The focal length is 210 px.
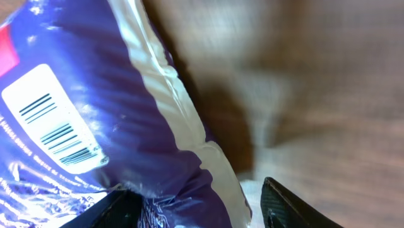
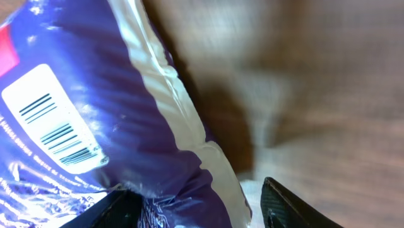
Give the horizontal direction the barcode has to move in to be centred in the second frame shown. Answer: right
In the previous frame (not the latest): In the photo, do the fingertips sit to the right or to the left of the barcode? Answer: right
